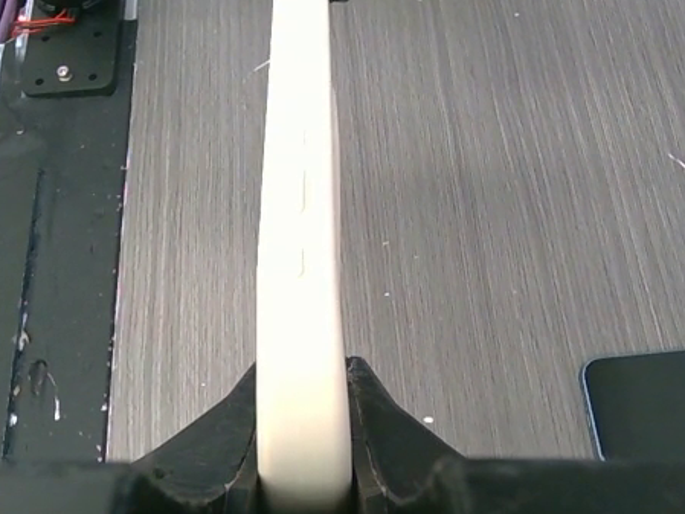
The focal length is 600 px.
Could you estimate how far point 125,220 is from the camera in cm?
39.8

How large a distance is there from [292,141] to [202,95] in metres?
0.362

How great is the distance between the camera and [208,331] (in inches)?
14.36

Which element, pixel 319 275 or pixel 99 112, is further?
pixel 99 112

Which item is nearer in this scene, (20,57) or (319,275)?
(319,275)

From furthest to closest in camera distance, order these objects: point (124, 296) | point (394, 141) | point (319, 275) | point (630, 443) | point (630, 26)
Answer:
point (630, 26) > point (394, 141) > point (124, 296) > point (630, 443) > point (319, 275)

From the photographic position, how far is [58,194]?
0.406 m

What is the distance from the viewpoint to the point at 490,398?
343 mm

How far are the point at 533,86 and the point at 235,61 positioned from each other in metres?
0.214

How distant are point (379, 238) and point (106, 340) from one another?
18.3 centimetres

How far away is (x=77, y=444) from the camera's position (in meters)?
0.339

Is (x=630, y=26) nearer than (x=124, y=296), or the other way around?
(x=124, y=296)

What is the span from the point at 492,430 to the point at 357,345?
9.1 cm

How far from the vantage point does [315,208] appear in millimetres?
92

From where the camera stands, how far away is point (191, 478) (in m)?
0.072

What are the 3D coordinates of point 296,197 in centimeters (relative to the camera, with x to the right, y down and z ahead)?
(-0.7, -0.9, 9.3)

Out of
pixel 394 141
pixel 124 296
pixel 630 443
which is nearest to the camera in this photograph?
pixel 630 443

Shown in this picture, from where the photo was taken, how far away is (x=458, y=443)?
0.334 metres

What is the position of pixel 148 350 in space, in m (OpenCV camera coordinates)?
(-0.120, 0.058, 0.362)

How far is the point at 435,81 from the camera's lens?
0.433 m

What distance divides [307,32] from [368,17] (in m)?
0.369

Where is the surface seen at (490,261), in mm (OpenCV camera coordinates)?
(92, 3, 377)

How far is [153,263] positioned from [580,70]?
1.060 ft
